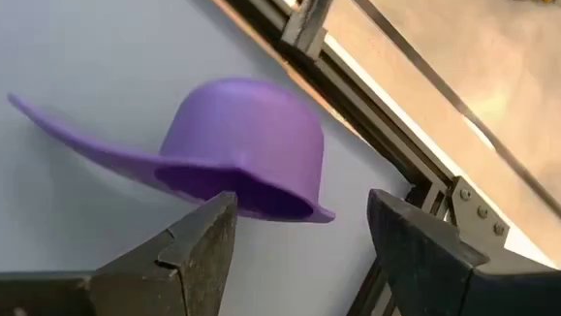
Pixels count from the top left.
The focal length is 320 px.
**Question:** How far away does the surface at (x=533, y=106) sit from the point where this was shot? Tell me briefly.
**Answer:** The camera is 1.882 metres from the surface at (x=533, y=106).

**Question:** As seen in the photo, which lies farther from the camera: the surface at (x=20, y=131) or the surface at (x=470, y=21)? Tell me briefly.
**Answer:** My answer is the surface at (x=470, y=21).

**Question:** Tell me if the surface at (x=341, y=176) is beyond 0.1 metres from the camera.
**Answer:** Yes

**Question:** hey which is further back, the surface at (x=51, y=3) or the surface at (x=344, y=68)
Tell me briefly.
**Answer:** The surface at (x=344, y=68) is farther.

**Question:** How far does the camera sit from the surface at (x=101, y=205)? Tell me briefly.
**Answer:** Approximately 0.152 metres.

